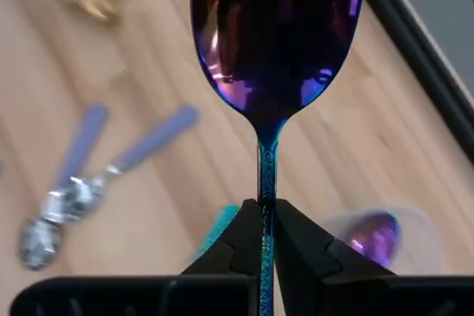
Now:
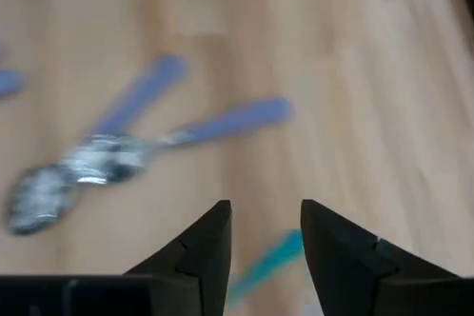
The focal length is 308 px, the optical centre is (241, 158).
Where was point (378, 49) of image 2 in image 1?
hidden
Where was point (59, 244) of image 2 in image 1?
[64, 267]
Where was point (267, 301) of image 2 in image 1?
hidden
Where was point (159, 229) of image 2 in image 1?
[128, 236]
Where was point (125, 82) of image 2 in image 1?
[68, 137]
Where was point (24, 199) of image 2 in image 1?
[31, 242]
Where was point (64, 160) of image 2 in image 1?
[45, 209]
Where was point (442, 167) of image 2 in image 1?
[344, 111]
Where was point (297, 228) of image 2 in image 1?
[229, 204]
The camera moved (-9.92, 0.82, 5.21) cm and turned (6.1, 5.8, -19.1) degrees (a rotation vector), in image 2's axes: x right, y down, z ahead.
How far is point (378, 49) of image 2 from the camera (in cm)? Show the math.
Match in image 1: hidden, so can't triangulate
Depth ≈ 27.8 cm
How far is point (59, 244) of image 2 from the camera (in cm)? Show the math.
Match in image 1: (64, 267)
Lens distortion: small
Without the rotation = (64, 267) rotated by (-6.1, -5.8, 19.1) degrees = (-23, 237)
Disparity in x = -23 - 59 = -82 px
Pixels from centre = -23 - 241 = -264 px
Depth = (focal length · move right - pixels from centre · move ahead) / disparity = (308 · (-9.92) - (-264) · 5.21) / (-82) = (-3055.36 - (-1375.44)) / (-82) = -1679.92 / (-82) = 20.5 cm
